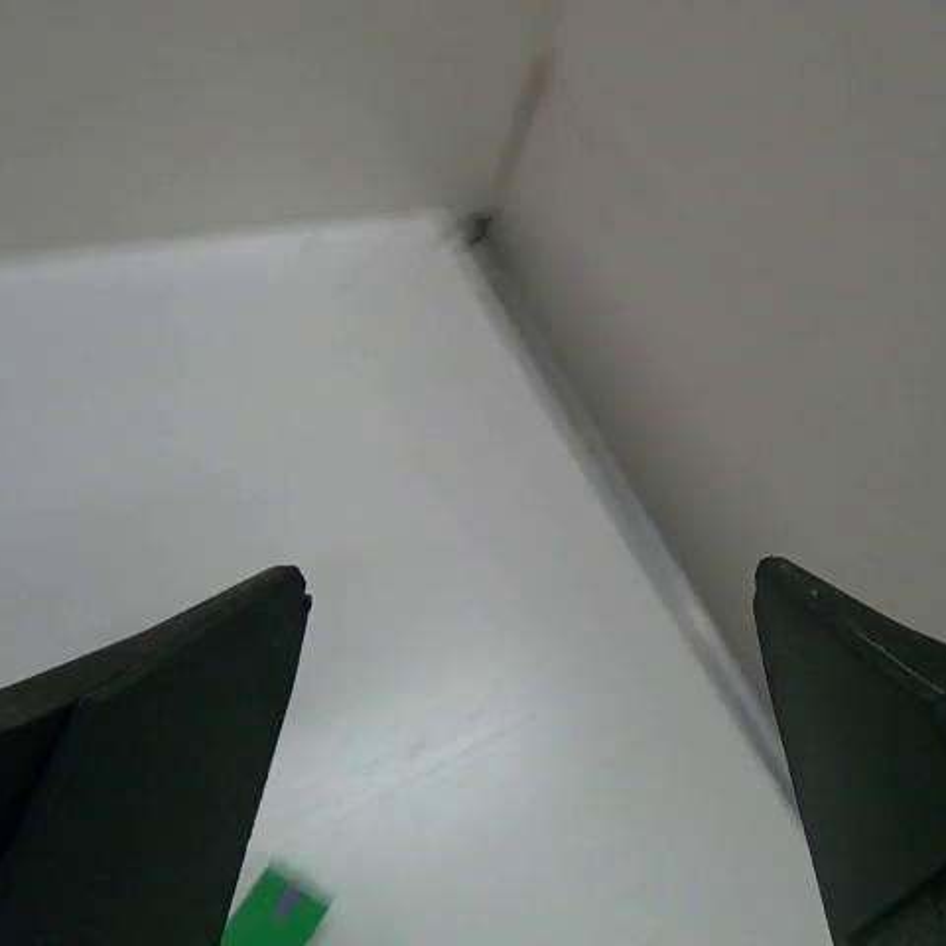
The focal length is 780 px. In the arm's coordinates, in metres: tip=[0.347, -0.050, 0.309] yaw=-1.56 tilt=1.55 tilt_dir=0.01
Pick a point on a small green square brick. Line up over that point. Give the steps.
Small green square brick: pixel (282, 911)
Spot straight below the gripper: (402, 884)
Gap right in the image ≈ -0.051 m
Gap up in the image ≈ -0.014 m
Image right, in the arm's axes = (cos(yaw), sin(yaw)) = (cos(-1.56), sin(-1.56)) = (0.011, -1.000)
Image up, in the arm's axes = (-sin(yaw), cos(yaw)) = (1.000, 0.011)
Move = gap right × image right + gap up × image up = -0.051 × (0.011, -1.000) + (-0.014) × (1.000, 0.011) = (-0.015, 0.051) m
Goal = tip + move = (0.347, -0.050) + (-0.015, 0.051) = (0.332, 0.001) m
Length of the move = √((-0.015)² + 0.051²) = 0.053 m
Lined up to begin with (within 0.02 m)? 0.053 ≥ 0.02, so no
